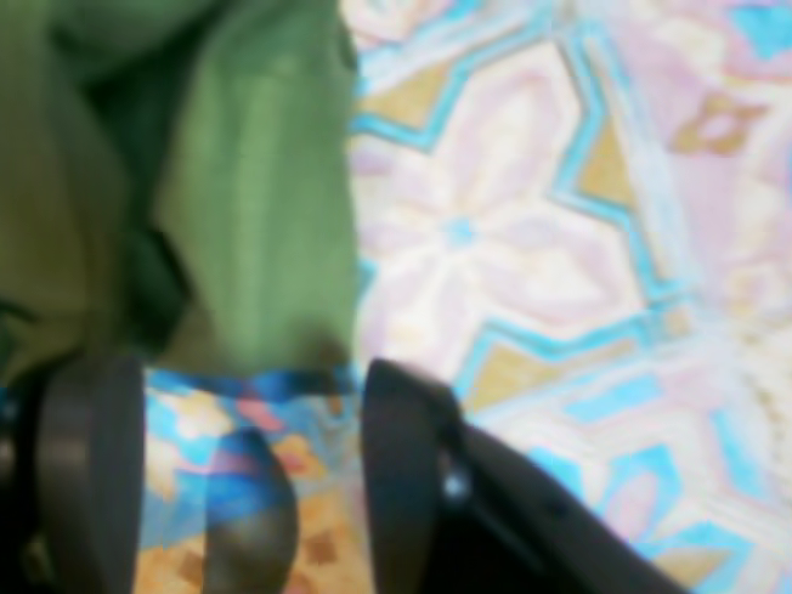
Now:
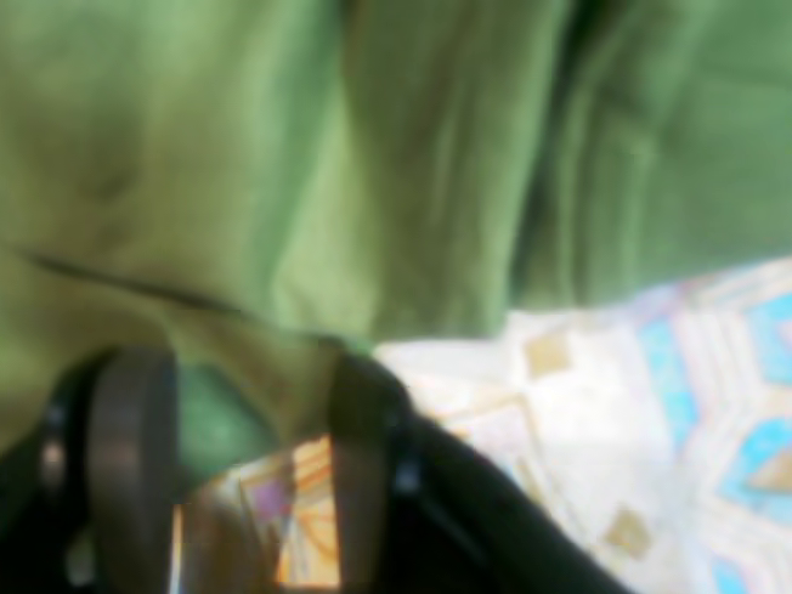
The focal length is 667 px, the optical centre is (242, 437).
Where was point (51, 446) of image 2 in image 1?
on the gripper
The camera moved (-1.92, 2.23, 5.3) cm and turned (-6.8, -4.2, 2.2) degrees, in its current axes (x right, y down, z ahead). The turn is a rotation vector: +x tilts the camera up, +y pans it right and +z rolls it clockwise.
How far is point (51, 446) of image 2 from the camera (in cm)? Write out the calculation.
In image 1: it moves with the camera, so can't triangulate
Depth by eye: about 8.5 cm
